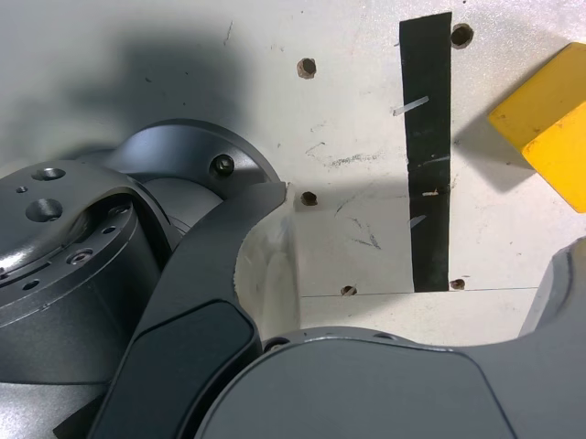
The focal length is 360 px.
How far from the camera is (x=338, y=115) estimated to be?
6.73 inches

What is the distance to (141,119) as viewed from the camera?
0.187 m

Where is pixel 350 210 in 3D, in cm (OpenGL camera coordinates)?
(3.3, 0.5, -19.9)

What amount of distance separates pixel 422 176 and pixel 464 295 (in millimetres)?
89

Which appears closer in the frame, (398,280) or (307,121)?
(307,121)

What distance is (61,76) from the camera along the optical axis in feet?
0.592

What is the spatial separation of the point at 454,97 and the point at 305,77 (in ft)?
0.222

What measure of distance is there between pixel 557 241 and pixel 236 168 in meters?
0.174

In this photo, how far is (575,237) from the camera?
18.6cm

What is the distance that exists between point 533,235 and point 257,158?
15.2cm

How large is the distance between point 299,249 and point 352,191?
0.051 meters

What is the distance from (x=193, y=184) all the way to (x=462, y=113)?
0.436 ft

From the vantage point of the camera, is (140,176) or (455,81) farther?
(140,176)

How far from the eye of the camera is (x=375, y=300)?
232 mm

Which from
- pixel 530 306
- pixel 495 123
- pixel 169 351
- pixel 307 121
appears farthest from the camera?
pixel 530 306

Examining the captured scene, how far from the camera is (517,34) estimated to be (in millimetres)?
142

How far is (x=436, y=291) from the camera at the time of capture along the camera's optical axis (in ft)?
0.724

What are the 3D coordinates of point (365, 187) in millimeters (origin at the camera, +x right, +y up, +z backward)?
(40, 17, -189)

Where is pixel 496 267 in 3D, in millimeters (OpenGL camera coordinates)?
(119, -27, -204)

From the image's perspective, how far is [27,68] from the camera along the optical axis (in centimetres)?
18.1

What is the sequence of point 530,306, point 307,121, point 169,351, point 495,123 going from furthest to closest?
point 530,306 → point 307,121 → point 495,123 → point 169,351

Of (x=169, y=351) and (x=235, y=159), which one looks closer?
(x=169, y=351)

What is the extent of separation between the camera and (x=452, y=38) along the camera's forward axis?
0.481 ft
